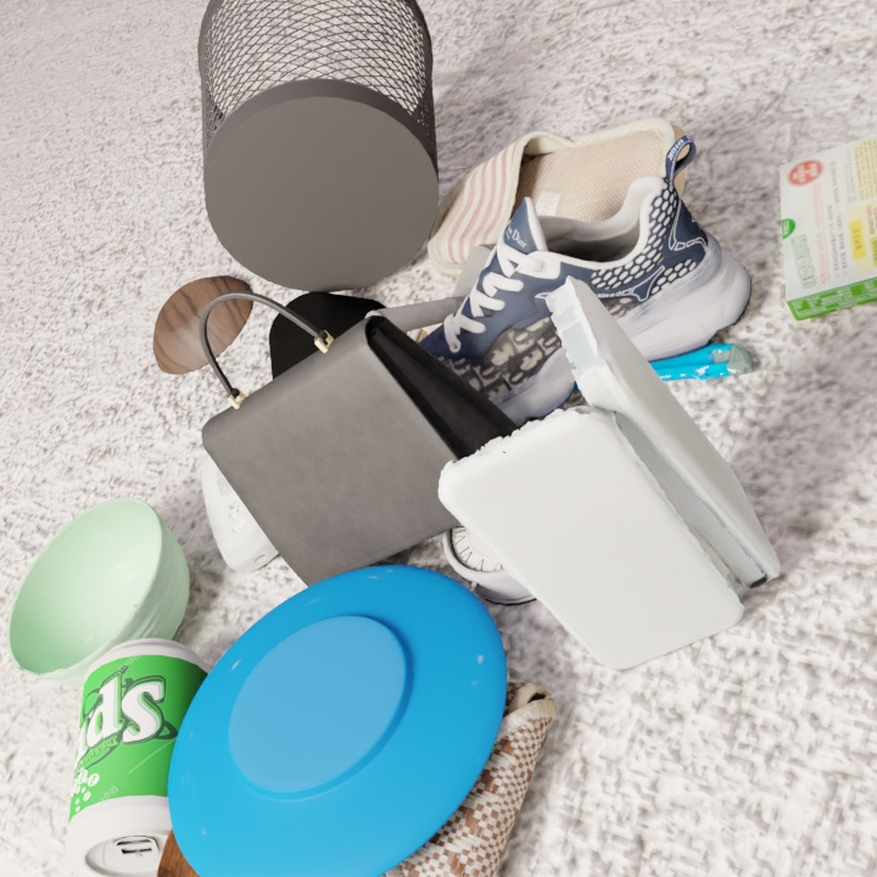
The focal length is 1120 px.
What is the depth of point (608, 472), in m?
0.539
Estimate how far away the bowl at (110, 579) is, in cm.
85.6
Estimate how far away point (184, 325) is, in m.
1.070
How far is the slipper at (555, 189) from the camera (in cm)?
84.6
